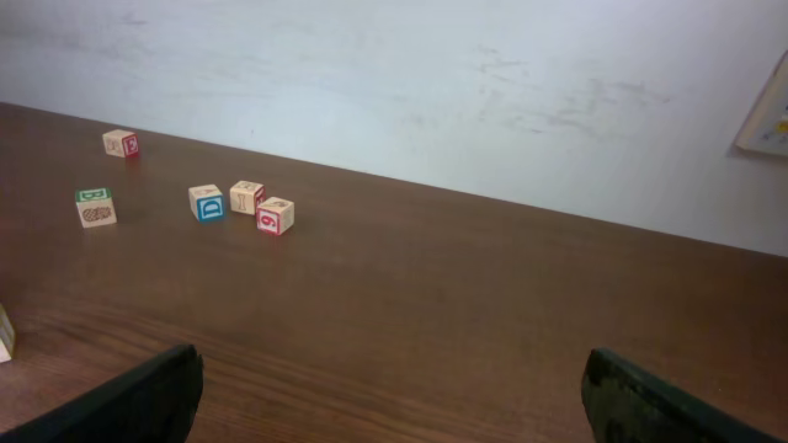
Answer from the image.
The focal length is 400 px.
[request] 0.02 metres wide hole, the red-lettered block @ (275, 214) pass or not
Write 1 for yes and 0 for no.
[reply] 0
[request] Tell me the distance from the viewpoint to the red-lettered block @ (275, 214). In m, please.
[reply] ~0.446 metres.
